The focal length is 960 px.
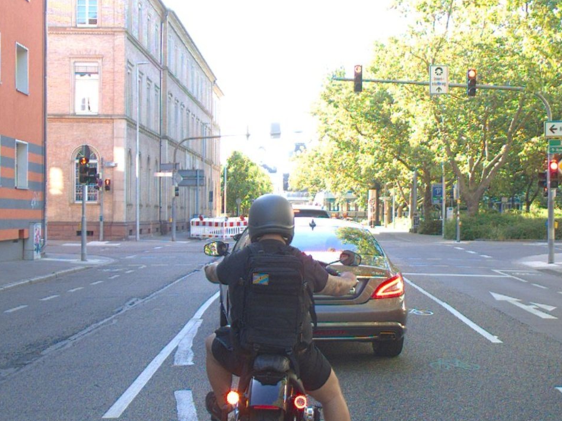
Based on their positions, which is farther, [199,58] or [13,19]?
[199,58]

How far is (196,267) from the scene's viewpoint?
27.4 metres

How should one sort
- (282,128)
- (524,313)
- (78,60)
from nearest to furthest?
1. (524,313)
2. (78,60)
3. (282,128)

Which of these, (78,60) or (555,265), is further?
(78,60)

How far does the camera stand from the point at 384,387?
27.9 ft

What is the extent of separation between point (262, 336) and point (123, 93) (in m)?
44.7

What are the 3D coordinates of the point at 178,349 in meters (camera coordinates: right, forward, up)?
(-1.15, 10.93, -1.50)

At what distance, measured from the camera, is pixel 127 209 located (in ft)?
162

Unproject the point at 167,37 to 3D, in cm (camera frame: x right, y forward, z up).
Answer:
(-721, 6099, 1042)

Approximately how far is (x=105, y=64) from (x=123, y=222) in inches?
299

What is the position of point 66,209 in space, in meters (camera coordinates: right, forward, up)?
(-10.78, 48.61, 0.06)

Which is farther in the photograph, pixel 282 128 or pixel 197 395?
pixel 282 128

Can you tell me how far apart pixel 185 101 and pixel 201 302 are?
182 feet

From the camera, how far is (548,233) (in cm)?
5146

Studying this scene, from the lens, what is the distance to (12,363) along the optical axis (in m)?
10.3

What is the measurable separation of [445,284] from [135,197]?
3281cm

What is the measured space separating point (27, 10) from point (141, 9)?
2486cm

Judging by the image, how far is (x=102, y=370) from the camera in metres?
9.55

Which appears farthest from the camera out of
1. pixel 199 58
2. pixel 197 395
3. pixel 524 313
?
pixel 199 58

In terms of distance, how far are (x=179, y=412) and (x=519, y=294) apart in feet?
40.6

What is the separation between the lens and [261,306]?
4885 mm

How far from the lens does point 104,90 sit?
4855 cm

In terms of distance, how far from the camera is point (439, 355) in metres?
10.2
